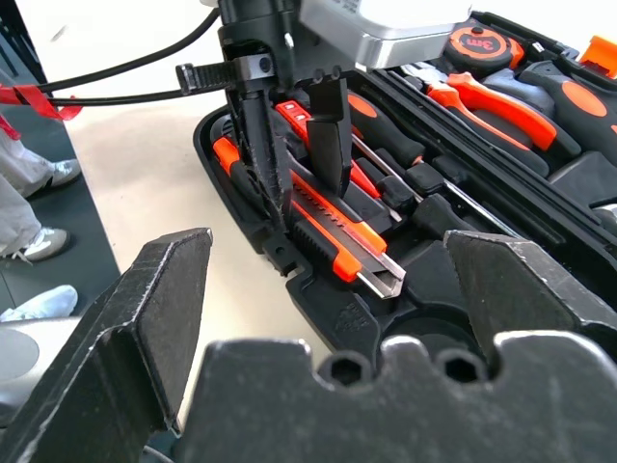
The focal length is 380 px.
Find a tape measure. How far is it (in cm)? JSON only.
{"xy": [478, 50], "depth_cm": 28.1}
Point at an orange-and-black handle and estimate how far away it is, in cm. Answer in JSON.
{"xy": [547, 135], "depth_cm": 23.3}
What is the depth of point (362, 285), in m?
0.176
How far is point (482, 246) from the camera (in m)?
0.084
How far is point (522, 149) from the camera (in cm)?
21.8
